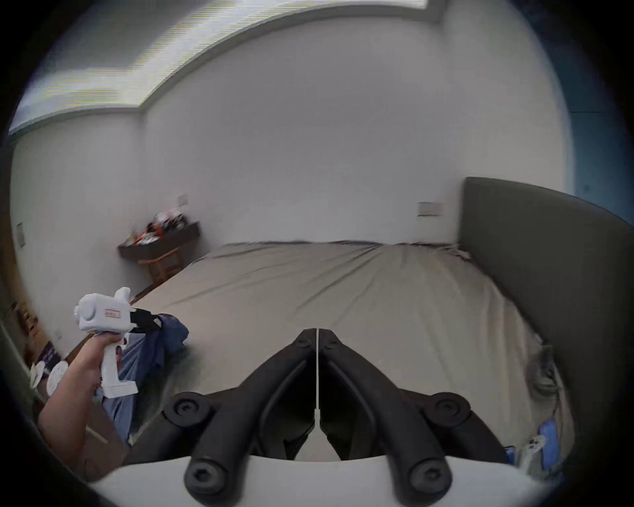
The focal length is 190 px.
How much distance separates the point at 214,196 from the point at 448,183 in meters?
1.869

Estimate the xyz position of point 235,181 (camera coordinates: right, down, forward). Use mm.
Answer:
(-662, -589, 1368)

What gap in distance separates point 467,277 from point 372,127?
1067mm

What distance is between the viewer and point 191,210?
1.578m

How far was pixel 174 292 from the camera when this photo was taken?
2.872 feet

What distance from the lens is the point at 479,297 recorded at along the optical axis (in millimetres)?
615

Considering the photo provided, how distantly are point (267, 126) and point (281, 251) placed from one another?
3.081 ft

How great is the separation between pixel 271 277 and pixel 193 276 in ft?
1.864

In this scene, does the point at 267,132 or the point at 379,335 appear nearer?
the point at 379,335

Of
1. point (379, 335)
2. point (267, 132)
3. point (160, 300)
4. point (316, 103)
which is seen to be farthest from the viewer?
point (267, 132)

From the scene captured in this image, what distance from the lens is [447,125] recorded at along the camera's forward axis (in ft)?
2.833

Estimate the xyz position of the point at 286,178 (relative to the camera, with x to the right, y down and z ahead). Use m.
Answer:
(-0.218, -0.548, 1.282)

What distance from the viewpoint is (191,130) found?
123.9 cm

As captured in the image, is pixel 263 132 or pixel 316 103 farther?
pixel 263 132

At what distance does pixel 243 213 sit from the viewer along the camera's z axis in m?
1.467

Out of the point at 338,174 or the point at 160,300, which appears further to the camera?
the point at 338,174

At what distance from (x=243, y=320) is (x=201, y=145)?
155.4 cm

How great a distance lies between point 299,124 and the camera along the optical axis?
110.2cm

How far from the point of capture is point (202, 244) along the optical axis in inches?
67.15

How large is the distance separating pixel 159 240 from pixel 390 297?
1.694 metres

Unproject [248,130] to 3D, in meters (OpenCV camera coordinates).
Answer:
(-0.527, -0.949, 1.178)

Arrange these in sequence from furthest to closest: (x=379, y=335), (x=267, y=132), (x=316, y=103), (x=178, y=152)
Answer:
1. (x=178, y=152)
2. (x=267, y=132)
3. (x=316, y=103)
4. (x=379, y=335)

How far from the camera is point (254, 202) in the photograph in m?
1.408
